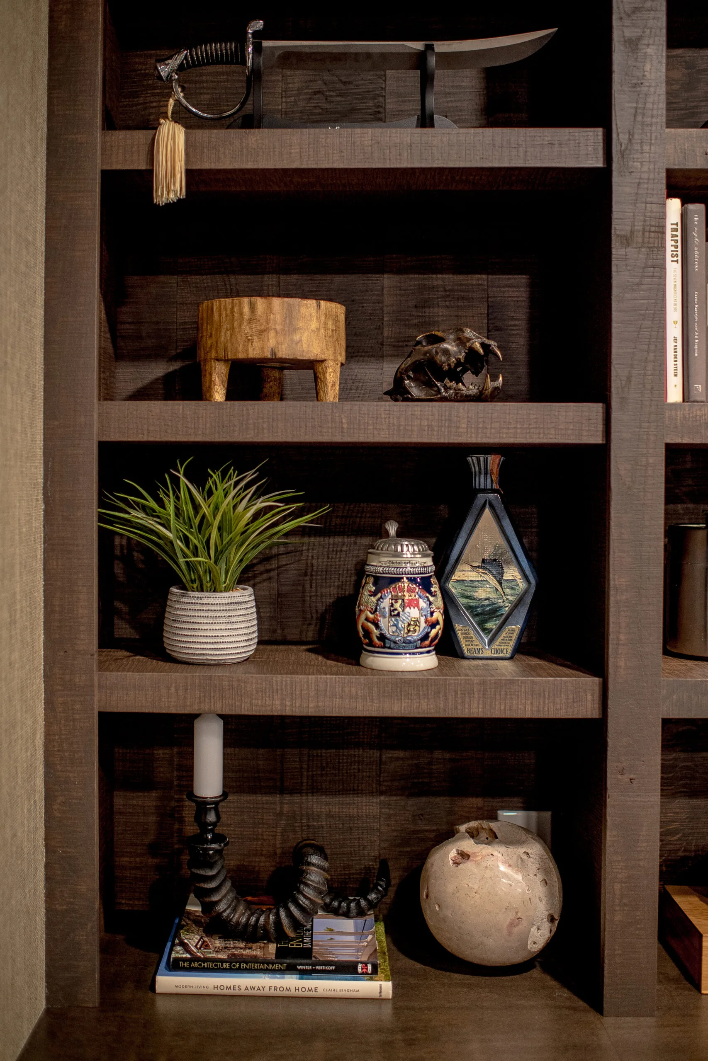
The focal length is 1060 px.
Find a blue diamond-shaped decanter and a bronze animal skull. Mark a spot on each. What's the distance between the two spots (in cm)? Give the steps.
Blue diamond-shaped decanter: at (486, 572), depth ≈ 153.5 cm
Bronze animal skull: at (447, 368), depth ≈ 146.0 cm
Gap across the image ≈ 29.0 cm
Depth gap = 153.5 − 146.0 = 7.5 cm
Total distance = √(gap across the image² + depth gap²) = √(29.0² + 7.5²) = 30.0 cm
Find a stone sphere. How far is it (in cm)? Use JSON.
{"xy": [492, 893], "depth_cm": 142.8}
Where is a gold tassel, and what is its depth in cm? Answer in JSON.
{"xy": [169, 159], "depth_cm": 138.6}
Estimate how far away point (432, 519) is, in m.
1.645
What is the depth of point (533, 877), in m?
1.450
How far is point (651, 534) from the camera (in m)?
1.396
